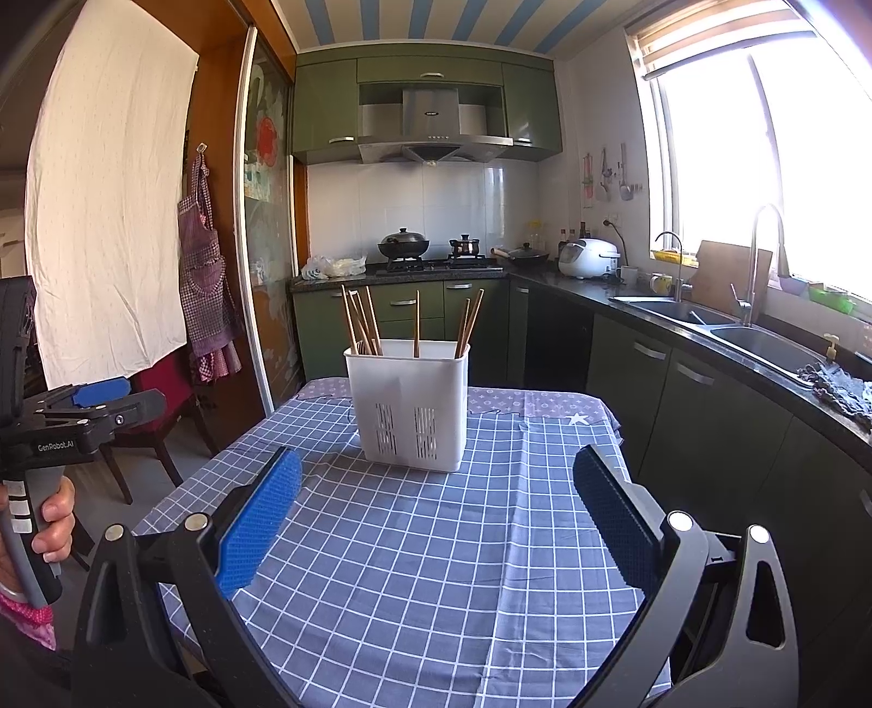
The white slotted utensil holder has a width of 141 millimeters.
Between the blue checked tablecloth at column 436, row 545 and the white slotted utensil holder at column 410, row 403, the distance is 164 millimeters.
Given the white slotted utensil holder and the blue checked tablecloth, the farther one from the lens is the white slotted utensil holder.
